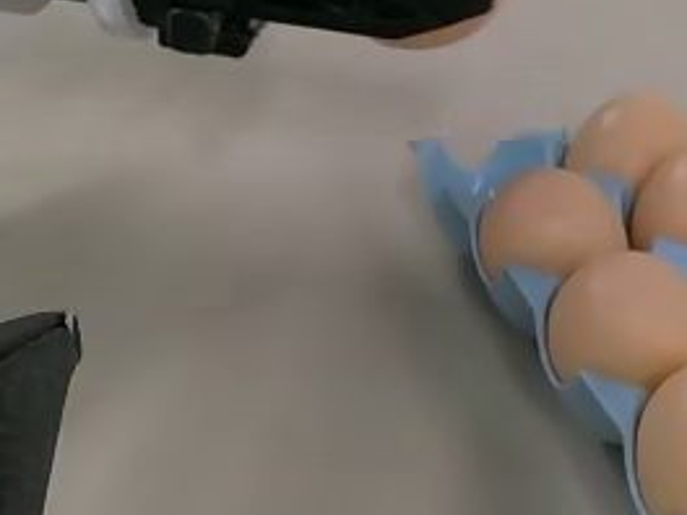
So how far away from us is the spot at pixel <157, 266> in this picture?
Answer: 34.2 cm
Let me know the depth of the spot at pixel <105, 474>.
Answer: 25.5 cm
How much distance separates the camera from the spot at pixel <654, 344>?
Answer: 25.9 cm
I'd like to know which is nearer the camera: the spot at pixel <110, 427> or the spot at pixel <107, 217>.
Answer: the spot at pixel <110, 427>
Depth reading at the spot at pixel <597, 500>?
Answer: 25.0 cm
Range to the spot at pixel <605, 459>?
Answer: 26.4 cm
